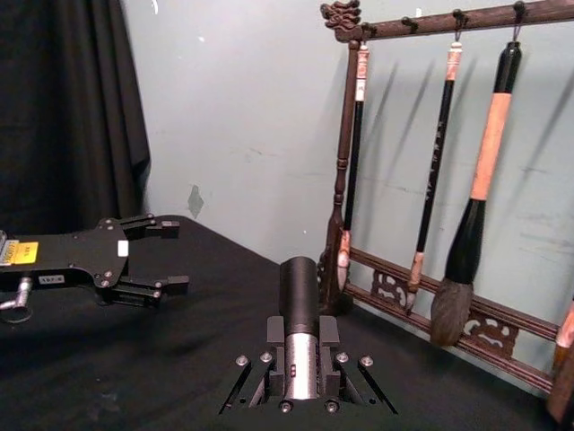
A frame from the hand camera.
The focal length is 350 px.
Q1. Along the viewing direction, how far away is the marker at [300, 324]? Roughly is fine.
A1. about 0.15 m

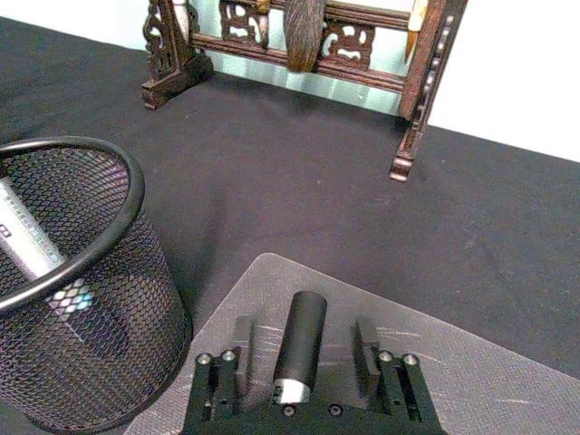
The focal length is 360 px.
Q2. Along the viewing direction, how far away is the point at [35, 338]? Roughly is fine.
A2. about 0.10 m

